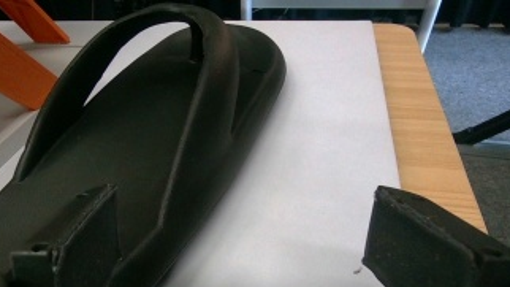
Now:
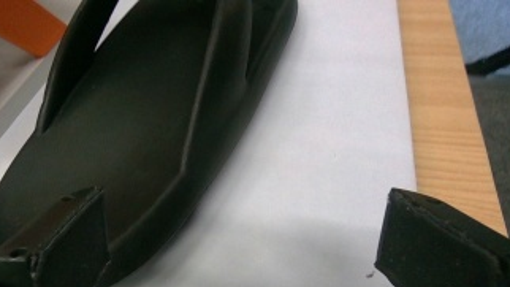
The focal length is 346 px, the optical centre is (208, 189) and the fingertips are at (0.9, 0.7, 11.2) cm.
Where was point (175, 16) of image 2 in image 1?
[166, 76]
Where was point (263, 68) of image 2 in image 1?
[250, 126]
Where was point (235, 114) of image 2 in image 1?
[219, 169]
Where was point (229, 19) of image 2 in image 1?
[215, 76]
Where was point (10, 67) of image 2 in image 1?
[1, 118]
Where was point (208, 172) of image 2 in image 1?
[188, 226]
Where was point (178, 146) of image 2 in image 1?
[157, 199]
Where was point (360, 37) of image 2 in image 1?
[347, 100]
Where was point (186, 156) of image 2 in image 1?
[164, 209]
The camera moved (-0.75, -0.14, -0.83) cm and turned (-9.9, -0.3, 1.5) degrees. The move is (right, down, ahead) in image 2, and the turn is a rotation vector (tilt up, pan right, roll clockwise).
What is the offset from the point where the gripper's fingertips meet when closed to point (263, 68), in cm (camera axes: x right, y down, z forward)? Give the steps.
Match in image 1: (250, 126)
Lens distortion: small
Corrected for the turn = (250, 126) rotated by (9.9, 0.3, -1.5) degrees = (251, 60)
Shift in x = 251 - 263 = -12 px
Pixels from centre = 251 - 208 = 43 px
Depth = (focal length * move right - pixels from centre * move ahead) / shift = (346 * (-0.75) - 43 * (-0.83)) / (-12) = (-259.5 - (-35.69)) / (-12) = -223.81 / (-12) = 18.7 cm
Right of the camera = (x - centre x) * depth / focal length = (263 - 208) * 18.7 / 346 = 3.0 cm
Down from the camera = (y - centre y) * depth / focal length = (68 - 189) * 18.7 / 346 = -6.5 cm
From the fingertips = (right, down, depth) - fingertips = (3.0, -6.5, 18.7) - (0.9, 0.7, 11.2) = (2.1, -7.2, 7.5) cm
If I closed now, would that point be between the fingertips? no
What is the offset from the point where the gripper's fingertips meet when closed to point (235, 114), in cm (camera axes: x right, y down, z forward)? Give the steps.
Match in image 1: (219, 169)
Lens distortion: small
Corrected for the turn = (219, 169) rotated by (9.9, 0.3, -1.5) degrees = (220, 107)
Shift in x = 220 - 235 = -15 px
Pixels from centre = 220 - 208 = 12 px
Depth = (focal length * move right - pixels from centre * move ahead) / shift = (346 * (-0.75) - 12 * (-0.83)) / (-15) = (-259.5 - (-9.96)) / (-15) = -249.54 / (-15) = 16.6 cm
Right of the camera = (x - centre x) * depth / focal length = (235 - 208) * 16.6 / 346 = 1.3 cm
Down from the camera = (y - centre y) * depth / focal length = (114 - 189) * 16.6 / 346 = -3.6 cm
From the fingertips = (right, down, depth) - fingertips = (1.3, -3.6, 16.6) - (0.9, 0.7, 11.2) = (0.4, -4.3, 5.4) cm
If I closed now, would that point be between the fingertips? no
